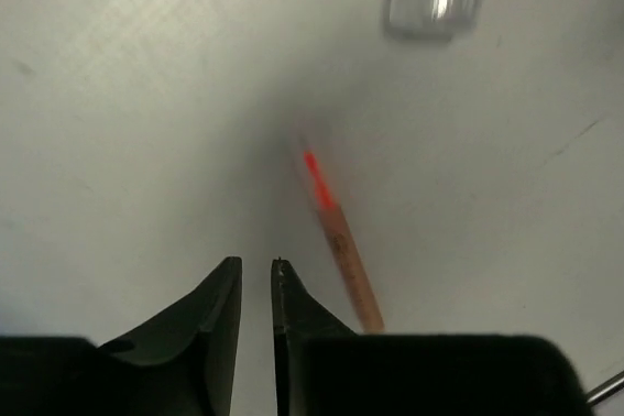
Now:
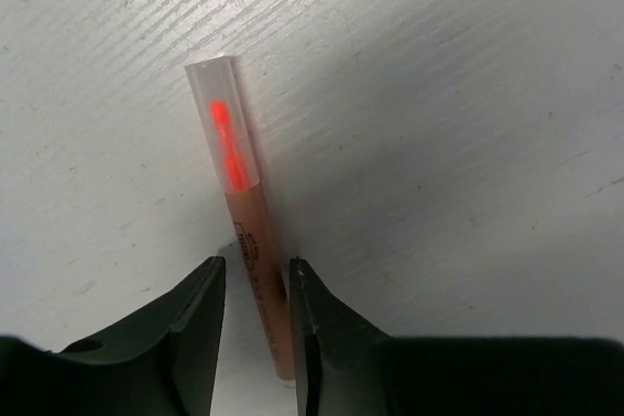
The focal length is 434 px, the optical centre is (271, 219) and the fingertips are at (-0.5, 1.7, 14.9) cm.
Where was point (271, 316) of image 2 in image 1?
[362, 290]
